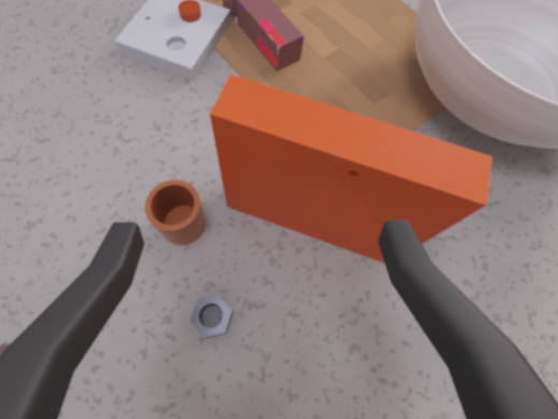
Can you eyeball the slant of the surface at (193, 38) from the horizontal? approx. 0 deg
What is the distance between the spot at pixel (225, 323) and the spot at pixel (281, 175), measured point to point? approx. 11.2 centimeters
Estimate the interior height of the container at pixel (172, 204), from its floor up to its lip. approx. 3.9 centimeters
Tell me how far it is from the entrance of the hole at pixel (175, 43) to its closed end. approx. 0.7 centimeters
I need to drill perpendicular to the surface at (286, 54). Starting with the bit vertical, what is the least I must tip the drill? approx. 90 deg
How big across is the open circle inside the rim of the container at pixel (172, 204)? approx. 3.0 centimeters
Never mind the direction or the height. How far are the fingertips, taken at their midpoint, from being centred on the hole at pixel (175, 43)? approx. 23.7 centimeters
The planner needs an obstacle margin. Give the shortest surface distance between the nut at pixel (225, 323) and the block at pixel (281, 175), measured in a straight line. approx. 6.7 centimeters
